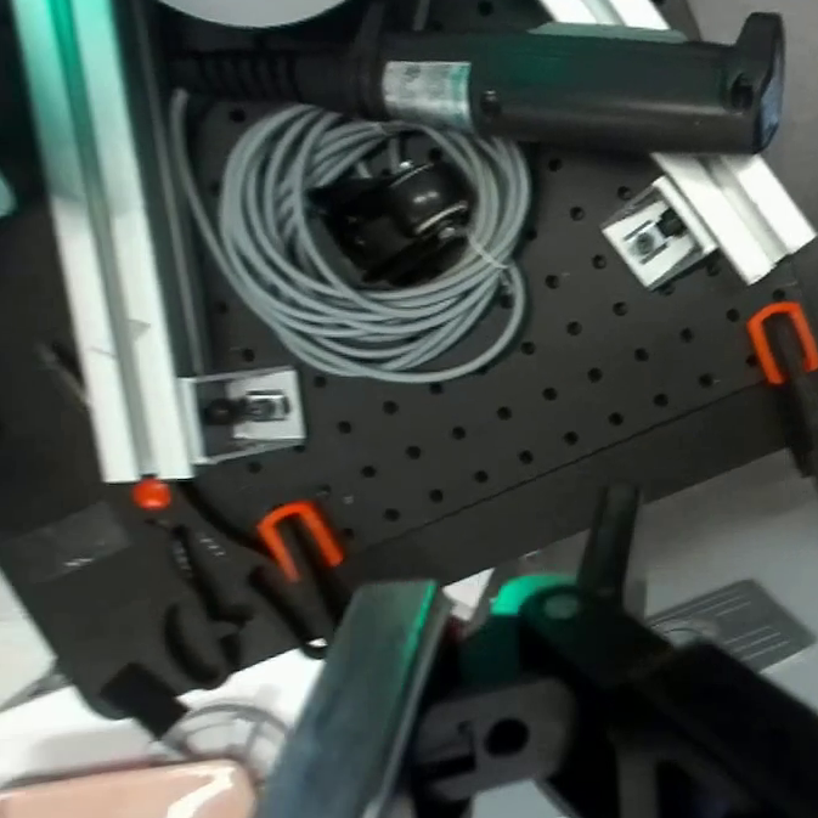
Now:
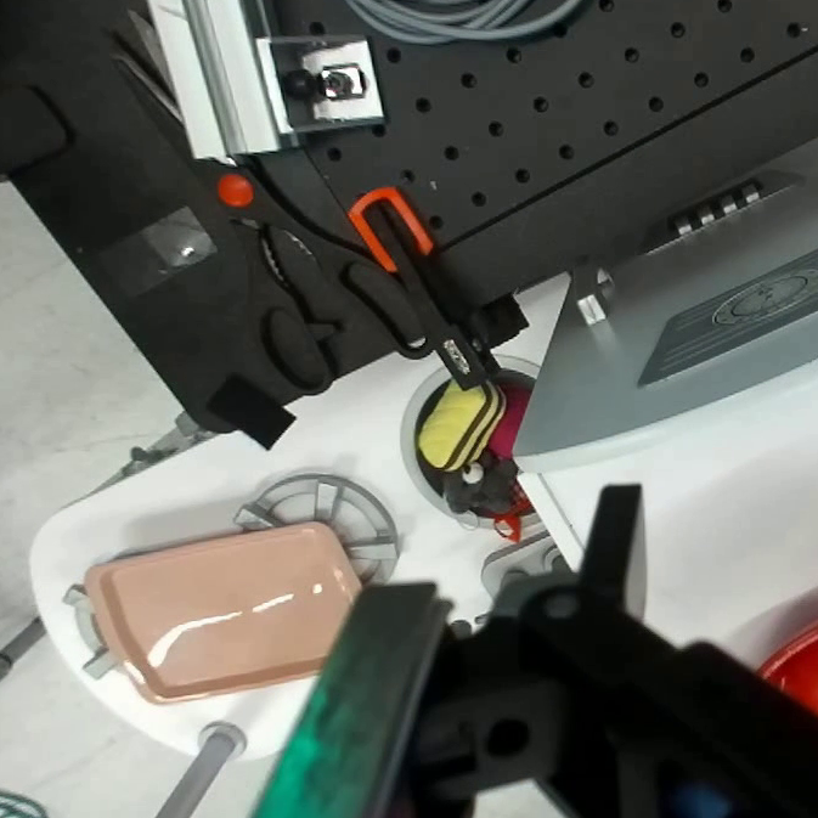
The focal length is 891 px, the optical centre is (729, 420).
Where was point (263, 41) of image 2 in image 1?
[187, 381]
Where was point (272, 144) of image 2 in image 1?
[184, 468]
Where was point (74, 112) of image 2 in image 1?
[9, 412]
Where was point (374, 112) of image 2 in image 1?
[296, 433]
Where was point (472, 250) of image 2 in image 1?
[382, 560]
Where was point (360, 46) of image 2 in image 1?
[287, 375]
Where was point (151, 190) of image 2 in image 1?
[69, 485]
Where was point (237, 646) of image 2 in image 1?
out of view
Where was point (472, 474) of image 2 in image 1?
hidden
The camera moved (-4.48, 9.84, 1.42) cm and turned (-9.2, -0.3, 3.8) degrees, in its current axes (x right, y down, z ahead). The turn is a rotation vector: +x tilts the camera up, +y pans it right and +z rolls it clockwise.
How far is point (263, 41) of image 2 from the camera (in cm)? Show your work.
In image 1: (187, 381)
Lens distortion: small
With the camera's turn undone = (187, 381) rotated by (9.2, 0.3, -3.8) degrees = (178, 273)
Parallax in y = 273 − 41 = 232 px
Pixels from centre = 273 − 420 = -147 px
Depth = (focal length × move down − pixels from centre × move ahead) / parallax = (891 × 9.84 − (-147) × 1.42) / 232 = (8767.44 − (-208.74)) / 232 = 8976.18 / 232 = 38.7 cm
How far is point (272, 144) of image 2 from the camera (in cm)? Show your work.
In image 1: (184, 468)
Lens distortion: small
With the camera's turn undone = (184, 468) rotated by (9.2, 0.3, -3.8) degrees = (189, 361)
Parallax in y = 361 − 144 = 217 px
Pixels from centre = 361 − 420 = -59 px
Depth = (focal length × move down − pixels from centre × move ahead) / parallax = (891 × 9.84 − (-59) × 1.42) / 217 = (8767.44 − (-83.78)) / 217 = 8851.22 / 217 = 40.8 cm
